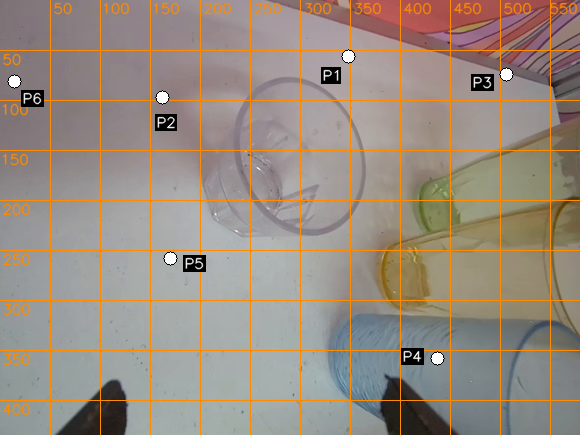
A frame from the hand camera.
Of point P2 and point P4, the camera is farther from point P2.
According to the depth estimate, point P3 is 0.49 metres from the camera.
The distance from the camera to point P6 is 0.19 metres.
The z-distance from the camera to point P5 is 0.22 metres.
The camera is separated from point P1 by 0.34 metres.
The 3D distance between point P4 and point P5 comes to 0.17 metres.
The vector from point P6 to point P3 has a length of 0.56 metres.
